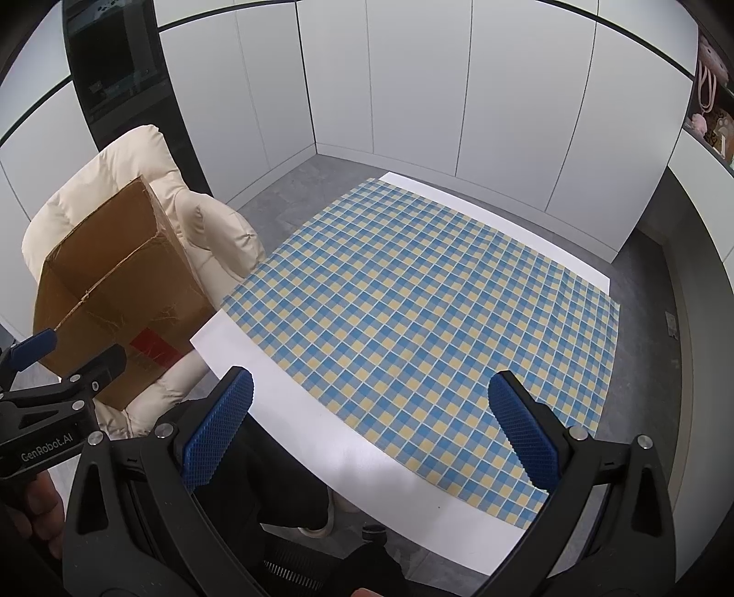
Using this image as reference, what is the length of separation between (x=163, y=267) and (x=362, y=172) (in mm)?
1334

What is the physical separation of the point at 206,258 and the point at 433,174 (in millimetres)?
1155

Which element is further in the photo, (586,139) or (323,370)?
(586,139)

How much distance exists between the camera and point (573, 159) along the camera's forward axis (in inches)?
32.59

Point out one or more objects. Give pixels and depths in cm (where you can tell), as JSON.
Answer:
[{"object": "open cardboard box", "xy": [124, 294]}, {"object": "blue-and-yellow checked cloth", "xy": [427, 317], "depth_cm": 38.5}, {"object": "cream padded chair", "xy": [202, 225], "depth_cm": 49.4}, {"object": "shelf", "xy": [711, 120]}, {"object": "white table", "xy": [294, 413], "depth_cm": 31.4}]

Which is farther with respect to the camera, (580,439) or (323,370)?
(323,370)

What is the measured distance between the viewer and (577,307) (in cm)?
37.6

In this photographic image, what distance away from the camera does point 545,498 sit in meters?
0.220

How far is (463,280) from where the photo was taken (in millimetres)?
421

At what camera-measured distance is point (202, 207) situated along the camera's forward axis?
1.536 feet

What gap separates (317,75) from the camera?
3.877 ft

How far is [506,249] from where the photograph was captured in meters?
0.458

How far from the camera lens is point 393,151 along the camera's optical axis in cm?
134.3

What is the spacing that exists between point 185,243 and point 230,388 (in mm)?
636

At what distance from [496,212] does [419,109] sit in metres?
0.609

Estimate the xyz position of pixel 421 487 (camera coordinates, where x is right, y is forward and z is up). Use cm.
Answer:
(6.0, 25.5, -21.9)

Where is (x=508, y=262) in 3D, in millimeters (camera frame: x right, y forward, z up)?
(240, 438, 46)

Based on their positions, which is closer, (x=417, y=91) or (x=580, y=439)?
(x=580, y=439)
